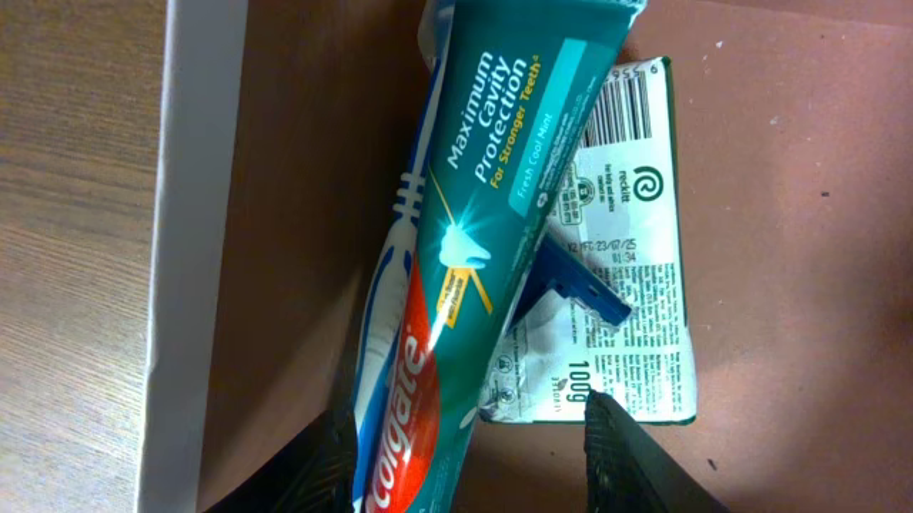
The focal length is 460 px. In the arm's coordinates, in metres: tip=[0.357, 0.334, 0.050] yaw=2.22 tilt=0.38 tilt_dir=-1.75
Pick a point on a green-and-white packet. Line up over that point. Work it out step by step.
Green-and-white packet: pixel (565, 355)
Spot straight below the gripper: (454, 419)
Error right in the picture ≈ 0.022 m
Error up in the picture ≈ 0.007 m
Picture right, in the arm's axes = (cos(yaw), sin(yaw)) = (cos(2.22), sin(2.22)) = (-0.605, 0.797)
Picture up, in the arm's axes = (-sin(yaw), cos(yaw)) = (-0.797, -0.605)
Move = error right × picture right + error up × picture up = 0.022 × (-0.605, 0.797) + 0.007 × (-0.797, -0.605) = (-0.019, 0.013) m
Target = tip + move = (0.357, 0.334) + (-0.019, 0.013) = (0.338, 0.347) m
Length of the move = √((-0.019)² + 0.013²) = 0.023 m
Lined up already (within 0.02 m)? 0.023 ≥ 0.02, so no
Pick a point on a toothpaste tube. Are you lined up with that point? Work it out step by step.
Toothpaste tube: pixel (534, 49)
Spot straight below the gripper: (454, 419)
Error right in the picture ≈ 0.015 m
Error up in the picture ≈ 0.071 m
Picture right, in the arm's axes = (cos(yaw), sin(yaw)) = (cos(2.22), sin(2.22)) = (-0.605, 0.797)
Picture up, in the arm's axes = (-sin(yaw), cos(yaw)) = (-0.797, -0.605)
Move = error right × picture right + error up × picture up = 0.015 × (-0.605, 0.797) + 0.071 × (-0.797, -0.605) = (-0.066, -0.031) m
Target = tip + move = (0.357, 0.334) + (-0.066, -0.031) = (0.291, 0.303) m
Length of the move = √((-0.066)² + (-0.031)²) = 0.073 m
Lined up (within 0.02 m)? 0.073 ≥ 0.02, so no
